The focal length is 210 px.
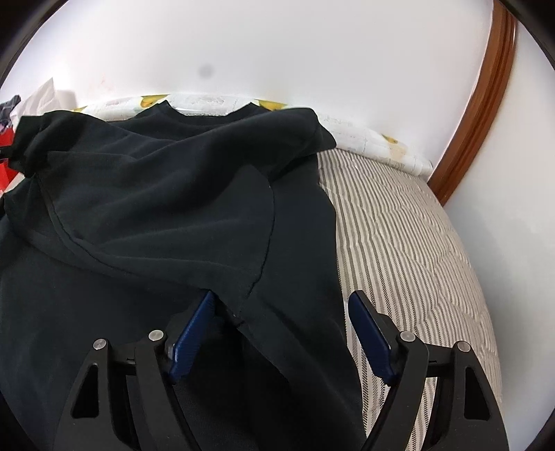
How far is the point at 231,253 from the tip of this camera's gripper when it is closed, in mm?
44

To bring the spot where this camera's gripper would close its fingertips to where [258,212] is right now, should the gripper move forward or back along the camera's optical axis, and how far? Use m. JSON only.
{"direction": "forward", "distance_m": 0.043}

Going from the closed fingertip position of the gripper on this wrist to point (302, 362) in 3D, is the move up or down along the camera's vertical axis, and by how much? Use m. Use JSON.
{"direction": "down", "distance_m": 0.036}

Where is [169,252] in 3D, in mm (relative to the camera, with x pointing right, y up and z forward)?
(-78, -12, 137)

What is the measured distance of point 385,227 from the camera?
0.244 meters

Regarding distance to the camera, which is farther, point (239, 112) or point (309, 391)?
point (239, 112)

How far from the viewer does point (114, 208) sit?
0.463 ft

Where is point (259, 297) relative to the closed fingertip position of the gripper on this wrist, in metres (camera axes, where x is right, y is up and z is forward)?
(-0.014, -0.002, -0.002)

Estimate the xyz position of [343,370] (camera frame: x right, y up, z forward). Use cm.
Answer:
(4.0, -8.6, 11.1)

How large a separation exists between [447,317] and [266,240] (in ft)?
0.705

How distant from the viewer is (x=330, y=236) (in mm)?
183

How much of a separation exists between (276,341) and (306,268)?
0.194ft

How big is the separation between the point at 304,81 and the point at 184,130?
24.1 cm

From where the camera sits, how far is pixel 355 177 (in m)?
0.306

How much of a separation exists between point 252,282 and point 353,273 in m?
0.102

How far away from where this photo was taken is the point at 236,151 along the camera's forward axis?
0.186 meters

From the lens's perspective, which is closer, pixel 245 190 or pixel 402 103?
pixel 245 190

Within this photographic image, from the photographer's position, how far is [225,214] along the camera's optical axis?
16.8 cm

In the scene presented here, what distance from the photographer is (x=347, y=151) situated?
0.366 meters

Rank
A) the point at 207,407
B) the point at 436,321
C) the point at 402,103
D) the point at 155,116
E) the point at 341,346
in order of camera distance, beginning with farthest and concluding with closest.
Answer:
the point at 402,103
the point at 155,116
the point at 436,321
the point at 341,346
the point at 207,407

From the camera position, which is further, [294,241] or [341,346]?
[294,241]

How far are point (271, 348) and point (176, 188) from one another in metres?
0.138

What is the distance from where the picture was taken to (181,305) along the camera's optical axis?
0.413 feet

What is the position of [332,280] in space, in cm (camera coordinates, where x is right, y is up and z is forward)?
(3.9, -3.4, 15.3)

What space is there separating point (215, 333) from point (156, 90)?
48.4cm

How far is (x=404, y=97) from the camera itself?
0.319 meters

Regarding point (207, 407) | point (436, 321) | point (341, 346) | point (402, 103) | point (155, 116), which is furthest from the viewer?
point (402, 103)
